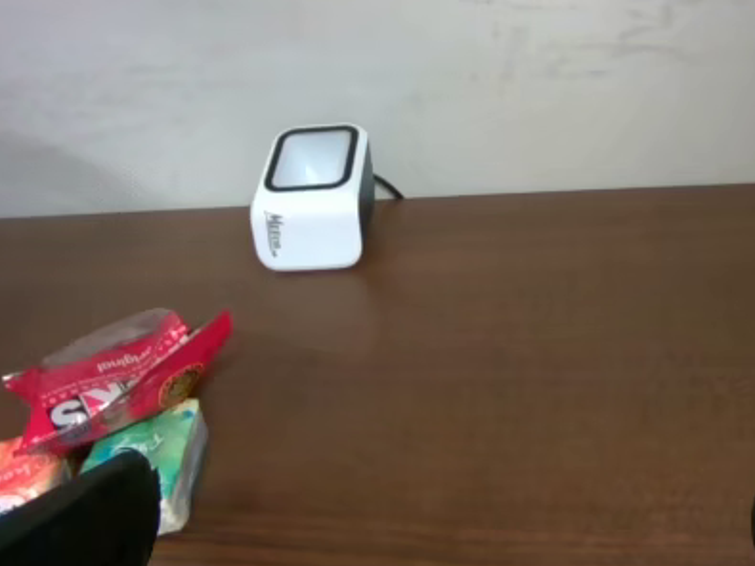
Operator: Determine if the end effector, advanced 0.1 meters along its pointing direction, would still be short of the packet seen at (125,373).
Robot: Yes.
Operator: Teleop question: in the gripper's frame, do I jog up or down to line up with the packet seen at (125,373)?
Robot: down
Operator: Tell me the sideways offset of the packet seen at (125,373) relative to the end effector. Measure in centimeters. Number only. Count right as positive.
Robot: -18.0
